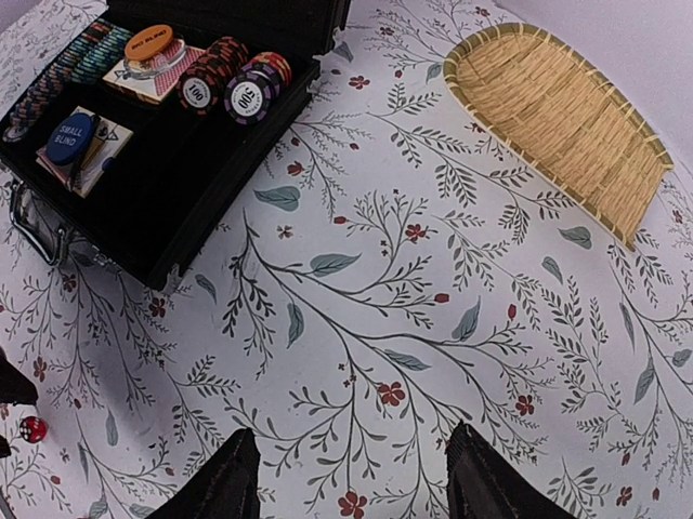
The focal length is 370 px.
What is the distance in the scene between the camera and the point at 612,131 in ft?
0.849

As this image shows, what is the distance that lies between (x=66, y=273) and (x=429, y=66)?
1.162 ft

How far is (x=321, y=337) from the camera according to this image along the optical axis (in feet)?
0.732

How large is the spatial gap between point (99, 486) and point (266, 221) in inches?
9.07

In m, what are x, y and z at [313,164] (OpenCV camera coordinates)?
(-0.025, -0.067, 0.262)

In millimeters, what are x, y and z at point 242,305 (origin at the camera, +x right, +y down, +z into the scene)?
(-68, 31, 229)

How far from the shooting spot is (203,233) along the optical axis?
0.232 meters

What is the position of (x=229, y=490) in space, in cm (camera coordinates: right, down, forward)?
(-2.7, 5.3, 6.9)

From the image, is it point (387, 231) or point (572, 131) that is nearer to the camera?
point (387, 231)

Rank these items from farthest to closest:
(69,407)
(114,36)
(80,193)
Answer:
(114,36), (80,193), (69,407)

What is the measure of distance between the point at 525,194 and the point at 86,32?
1.495ft

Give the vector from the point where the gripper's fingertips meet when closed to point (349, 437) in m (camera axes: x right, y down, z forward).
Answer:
(-0.001, 0.056, 0.111)

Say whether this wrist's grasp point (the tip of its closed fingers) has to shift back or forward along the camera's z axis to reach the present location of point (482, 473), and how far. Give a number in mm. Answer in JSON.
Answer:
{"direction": "back", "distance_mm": 26}

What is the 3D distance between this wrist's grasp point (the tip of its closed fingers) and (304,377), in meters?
0.127

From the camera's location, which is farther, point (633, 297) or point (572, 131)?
point (572, 131)

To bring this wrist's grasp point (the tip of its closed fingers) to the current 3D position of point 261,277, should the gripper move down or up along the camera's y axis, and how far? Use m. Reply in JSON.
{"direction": "up", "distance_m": 0.039}

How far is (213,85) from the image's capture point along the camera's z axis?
0.245 meters

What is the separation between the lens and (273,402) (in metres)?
0.210

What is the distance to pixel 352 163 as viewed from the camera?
26.2 cm

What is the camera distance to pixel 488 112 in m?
0.261

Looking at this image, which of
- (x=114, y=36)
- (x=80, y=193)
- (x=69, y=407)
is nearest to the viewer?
(x=69, y=407)

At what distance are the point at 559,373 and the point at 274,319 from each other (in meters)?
0.195

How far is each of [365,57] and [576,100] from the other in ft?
0.655

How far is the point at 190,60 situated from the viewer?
266mm

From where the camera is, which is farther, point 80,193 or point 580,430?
point 80,193

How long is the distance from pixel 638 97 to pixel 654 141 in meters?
0.100

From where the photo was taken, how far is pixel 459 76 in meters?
0.257
